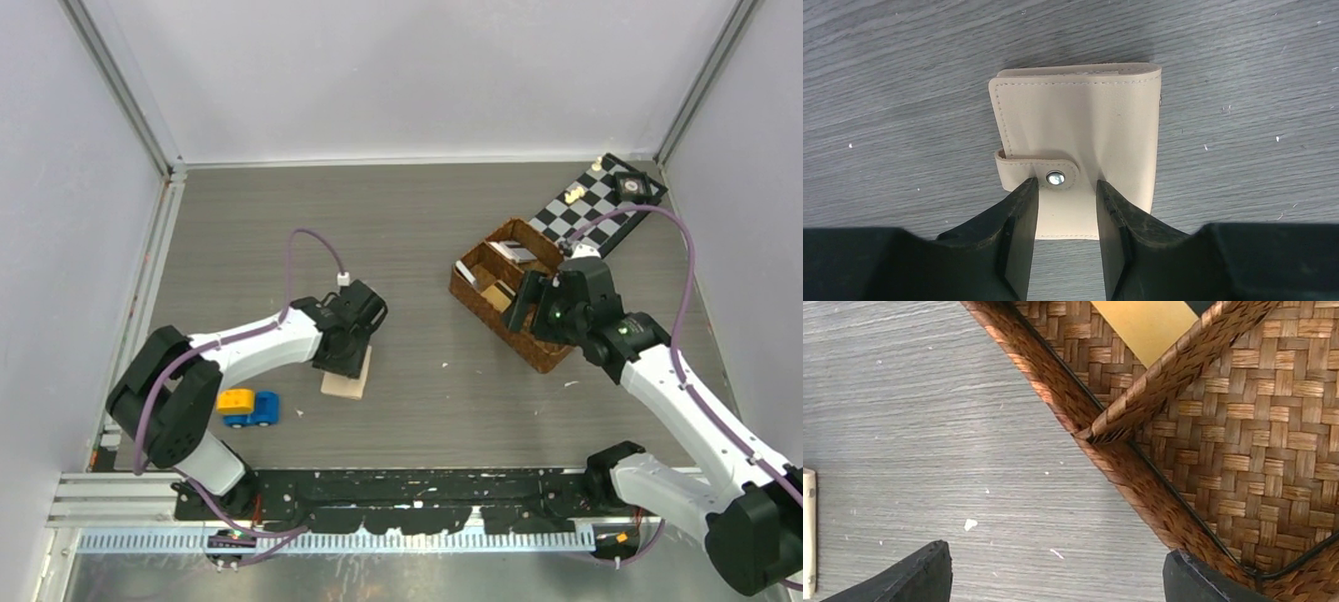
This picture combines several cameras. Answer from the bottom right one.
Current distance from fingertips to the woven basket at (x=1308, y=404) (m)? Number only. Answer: 0.157
